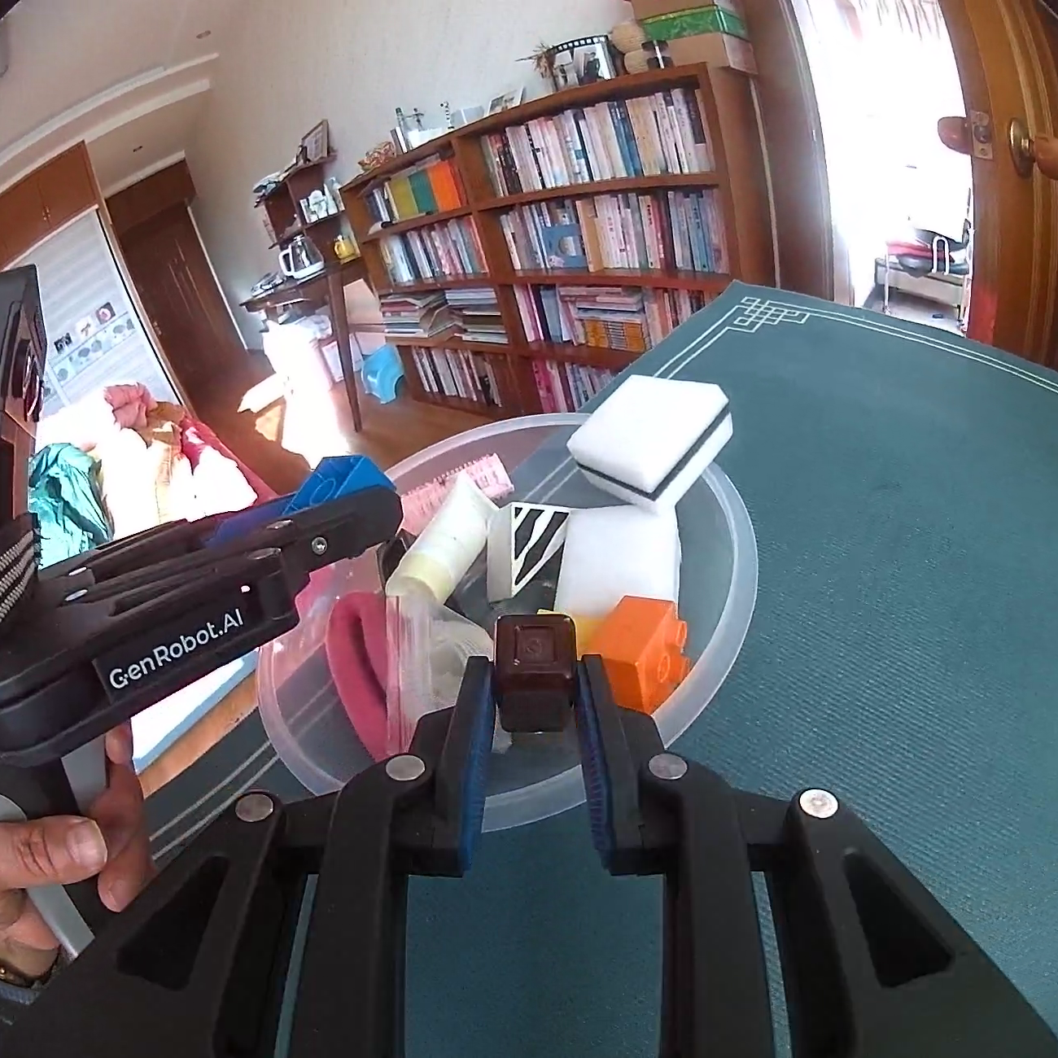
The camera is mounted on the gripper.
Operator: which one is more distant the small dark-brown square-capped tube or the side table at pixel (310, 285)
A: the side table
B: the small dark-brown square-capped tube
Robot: A
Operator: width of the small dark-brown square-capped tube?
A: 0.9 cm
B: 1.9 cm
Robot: B
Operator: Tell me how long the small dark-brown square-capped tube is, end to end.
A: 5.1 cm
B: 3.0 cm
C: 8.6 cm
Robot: B
